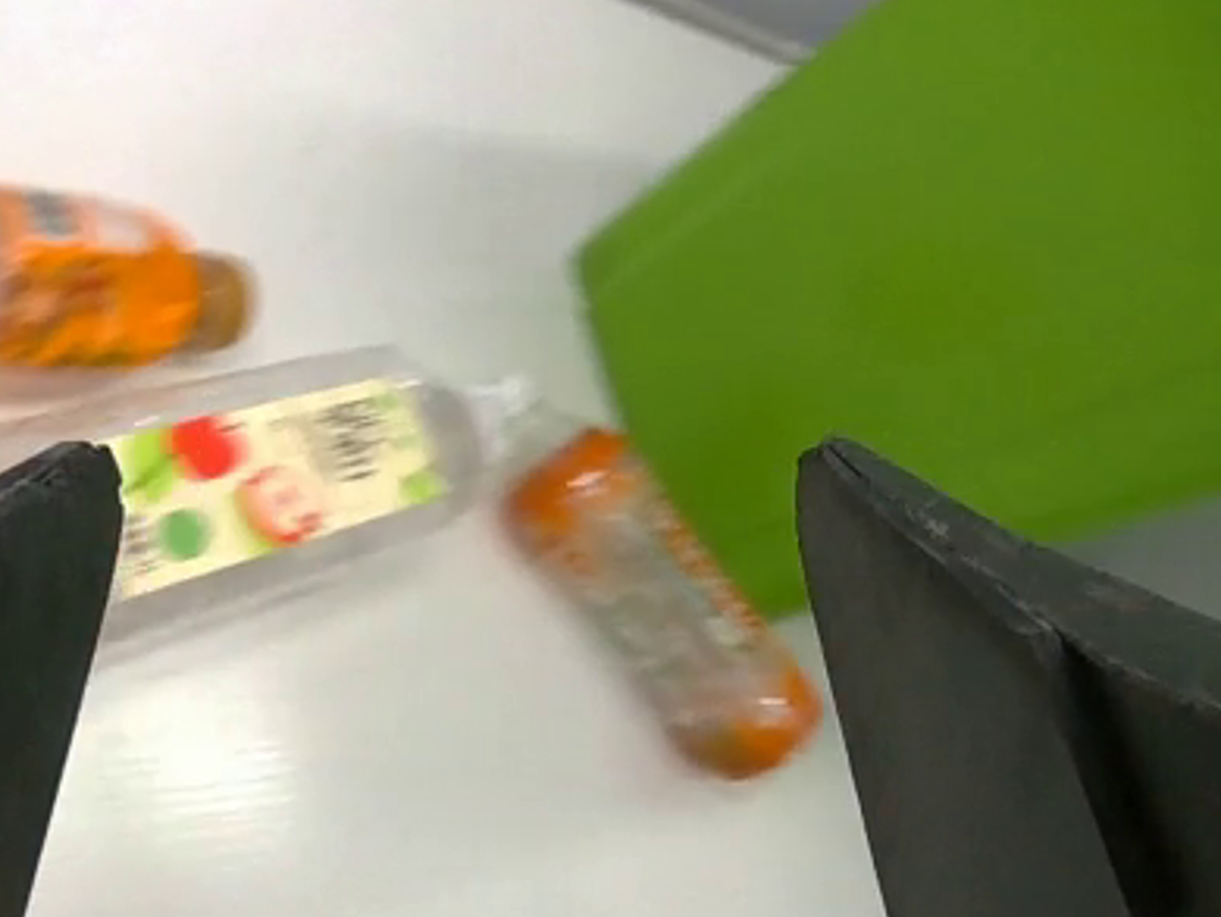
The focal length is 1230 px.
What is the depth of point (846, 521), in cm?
13.3
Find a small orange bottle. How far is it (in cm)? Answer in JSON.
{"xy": [593, 517], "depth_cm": 54.3}
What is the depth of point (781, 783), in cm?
61.2
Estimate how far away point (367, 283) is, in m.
0.583
